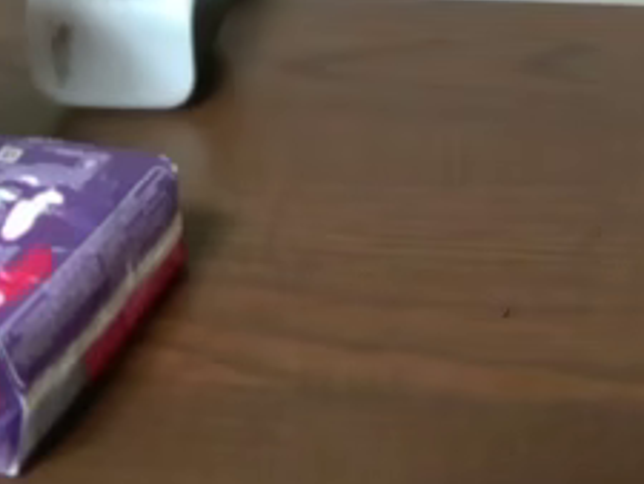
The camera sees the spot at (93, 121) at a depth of 493 millimetres.
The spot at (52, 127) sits 489 millimetres from the camera.
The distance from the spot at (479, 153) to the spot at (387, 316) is 122 millimetres.
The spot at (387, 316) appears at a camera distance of 358 millimetres.
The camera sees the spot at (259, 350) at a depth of 350 millimetres.
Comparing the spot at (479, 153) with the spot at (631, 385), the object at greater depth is the spot at (479, 153).
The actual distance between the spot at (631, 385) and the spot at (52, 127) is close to 316 millimetres.
